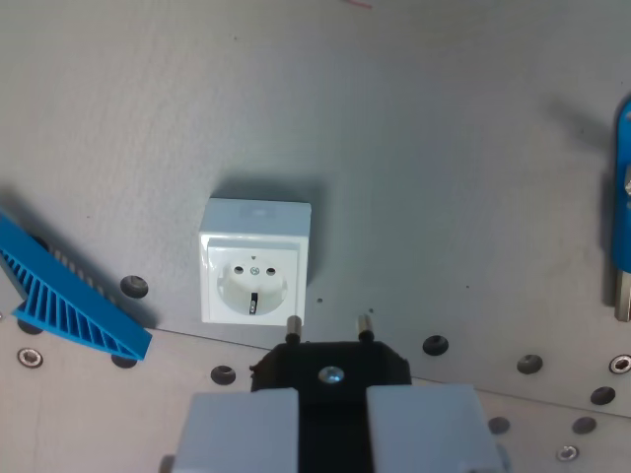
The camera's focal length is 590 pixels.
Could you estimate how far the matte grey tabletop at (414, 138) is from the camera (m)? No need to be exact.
That's 0.33 metres.
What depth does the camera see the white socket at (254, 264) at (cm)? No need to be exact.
Approximately 31 centimetres.
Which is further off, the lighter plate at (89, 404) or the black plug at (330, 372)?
Probably the lighter plate.
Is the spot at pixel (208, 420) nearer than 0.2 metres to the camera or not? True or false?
True.
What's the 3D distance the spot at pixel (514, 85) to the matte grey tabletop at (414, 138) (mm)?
Roughly 58 millimetres in a straight line.
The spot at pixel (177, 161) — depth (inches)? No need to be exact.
About 13 inches from the camera.
